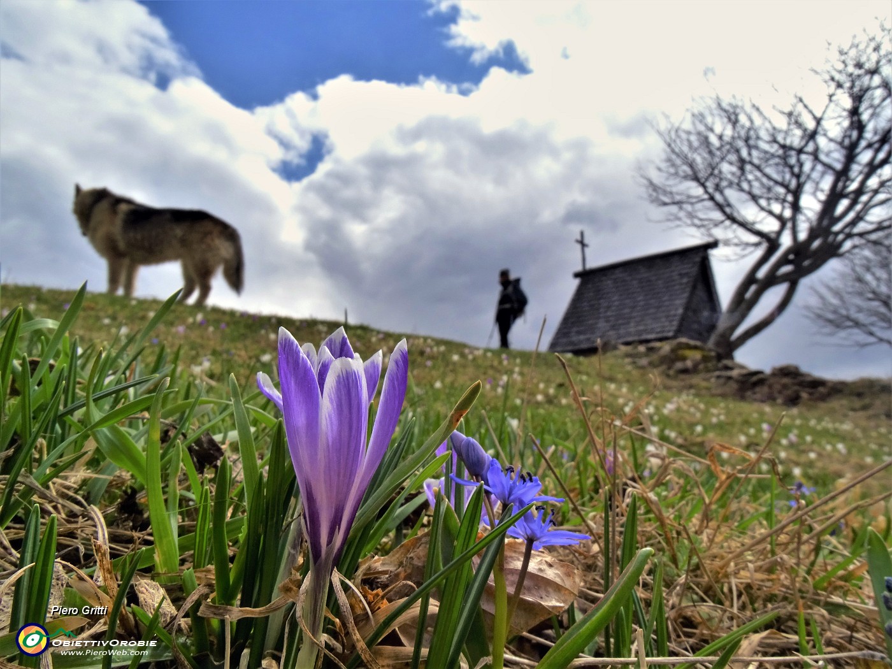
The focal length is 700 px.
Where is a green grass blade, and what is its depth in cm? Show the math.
Location: (158, 496)
Edges: (162, 380), (167, 582)
Span in the image = sqrt((167 - 162)^2 + (582 - 380)^2) = 202 px
True span ≈ 5.1 cm
Distance from the camera = focal length * true span / span in the image = 700 * 5.1 / 202 = 17.7 cm
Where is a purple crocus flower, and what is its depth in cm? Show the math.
Location: (336, 429)
Edges: (330, 564), (341, 327)
Span in the image = sqrt((341 - 330)^2 + (564 - 327)^2) = 237 px
True span ≈ 4.2 cm
Distance from the camera = focal length * true span / span in the image = 700 * 4.2 / 237 = 12.4 cm
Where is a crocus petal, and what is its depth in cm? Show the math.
Location: (302, 427)
Edges: (290, 332), (316, 559)
Span in the image = sqrt((316 - 290)^2 + (559 - 332)^2) = 228 px
True span ≈ 4.0 cm
Distance from the camera = focal length * true span / span in the image = 700 * 4.0 / 228 = 12.3 cm
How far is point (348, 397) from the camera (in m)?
0.123
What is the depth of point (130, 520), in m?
0.232
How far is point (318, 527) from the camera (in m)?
0.130
